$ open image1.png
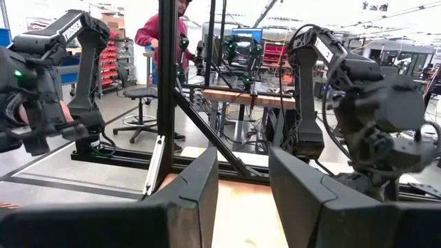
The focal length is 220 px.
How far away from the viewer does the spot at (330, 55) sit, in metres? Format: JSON {"value_m": 0.432}
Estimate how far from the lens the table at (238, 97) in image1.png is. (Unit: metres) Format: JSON {"value_m": 1.868}
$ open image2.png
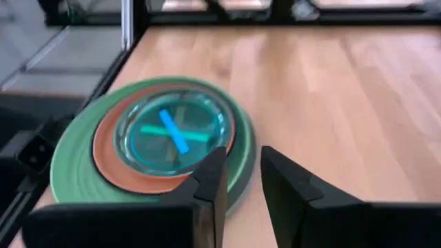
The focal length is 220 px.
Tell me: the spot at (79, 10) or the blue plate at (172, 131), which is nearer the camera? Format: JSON {"value": "blue plate at (172, 131)"}
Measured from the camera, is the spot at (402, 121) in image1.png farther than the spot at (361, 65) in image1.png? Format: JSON {"value": false}
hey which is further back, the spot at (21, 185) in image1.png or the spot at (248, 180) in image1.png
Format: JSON {"value": "spot at (21, 185) in image1.png"}
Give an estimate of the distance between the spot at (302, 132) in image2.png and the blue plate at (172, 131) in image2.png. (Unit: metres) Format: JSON {"value_m": 0.190}
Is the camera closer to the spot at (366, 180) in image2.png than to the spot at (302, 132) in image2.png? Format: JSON {"value": true}
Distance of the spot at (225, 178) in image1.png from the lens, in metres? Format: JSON {"value_m": 0.607}
